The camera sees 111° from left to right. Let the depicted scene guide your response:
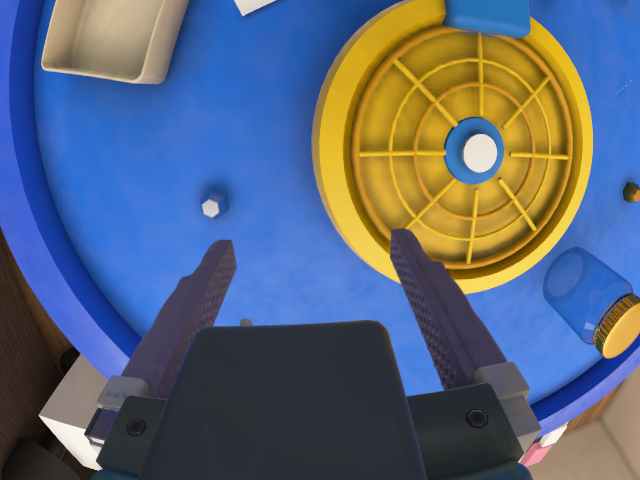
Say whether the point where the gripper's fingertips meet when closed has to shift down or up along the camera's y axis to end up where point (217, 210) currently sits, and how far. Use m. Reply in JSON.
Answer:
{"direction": "up", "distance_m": 0.032}

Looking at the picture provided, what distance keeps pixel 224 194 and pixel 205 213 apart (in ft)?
0.086

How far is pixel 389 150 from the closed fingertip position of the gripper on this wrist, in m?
0.110

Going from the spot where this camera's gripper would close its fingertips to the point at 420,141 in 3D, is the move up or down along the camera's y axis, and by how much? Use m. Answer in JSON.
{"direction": "up", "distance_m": 0.081}

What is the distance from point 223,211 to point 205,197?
0.073 feet

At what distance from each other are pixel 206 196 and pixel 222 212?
0.86 inches

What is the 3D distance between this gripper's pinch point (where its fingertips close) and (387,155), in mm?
108

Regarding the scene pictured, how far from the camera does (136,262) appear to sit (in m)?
0.342

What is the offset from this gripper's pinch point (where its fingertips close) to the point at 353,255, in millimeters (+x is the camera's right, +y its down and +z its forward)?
(39, 12, 173)

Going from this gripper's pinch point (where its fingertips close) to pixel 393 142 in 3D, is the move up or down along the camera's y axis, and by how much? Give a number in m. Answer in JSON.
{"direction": "up", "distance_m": 0.079}

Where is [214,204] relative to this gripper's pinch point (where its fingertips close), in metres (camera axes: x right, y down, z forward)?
(-0.095, -0.038, 0.128)

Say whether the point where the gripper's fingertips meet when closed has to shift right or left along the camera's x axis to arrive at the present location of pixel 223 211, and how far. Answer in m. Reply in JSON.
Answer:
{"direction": "left", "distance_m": 0.088}

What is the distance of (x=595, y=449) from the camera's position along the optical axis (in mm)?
1610

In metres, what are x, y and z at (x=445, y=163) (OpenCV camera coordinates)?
(0.100, -0.061, 0.245)

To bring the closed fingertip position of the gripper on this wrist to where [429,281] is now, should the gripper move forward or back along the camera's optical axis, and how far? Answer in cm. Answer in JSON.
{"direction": "back", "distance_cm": 5.3}

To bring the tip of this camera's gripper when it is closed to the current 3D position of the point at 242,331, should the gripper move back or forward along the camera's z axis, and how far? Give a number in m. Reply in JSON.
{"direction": "back", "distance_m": 0.120}

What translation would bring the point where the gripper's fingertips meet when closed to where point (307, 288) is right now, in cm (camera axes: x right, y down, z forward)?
(-0.9, 4.8, 18.8)

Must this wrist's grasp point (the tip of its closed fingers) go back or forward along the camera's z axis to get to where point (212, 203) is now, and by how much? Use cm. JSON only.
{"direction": "forward", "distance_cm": 12.7}

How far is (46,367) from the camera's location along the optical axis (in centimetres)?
115.4

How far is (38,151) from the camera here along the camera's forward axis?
0.282 metres
